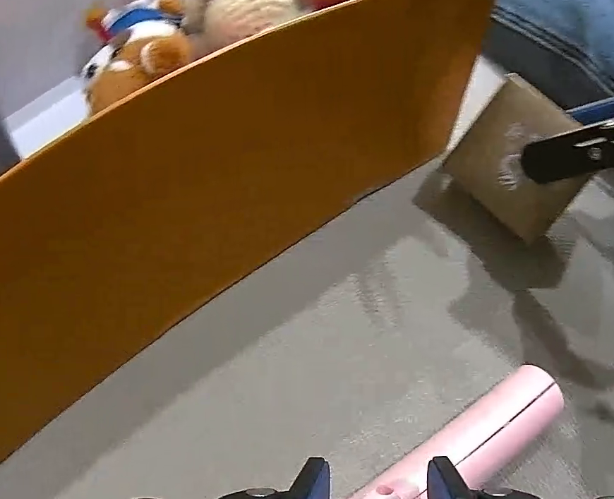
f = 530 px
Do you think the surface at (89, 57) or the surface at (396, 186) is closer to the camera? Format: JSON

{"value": "surface at (396, 186)"}

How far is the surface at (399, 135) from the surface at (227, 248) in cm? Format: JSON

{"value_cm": 8.6}

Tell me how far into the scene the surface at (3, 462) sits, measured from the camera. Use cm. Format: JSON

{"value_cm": 17.8}

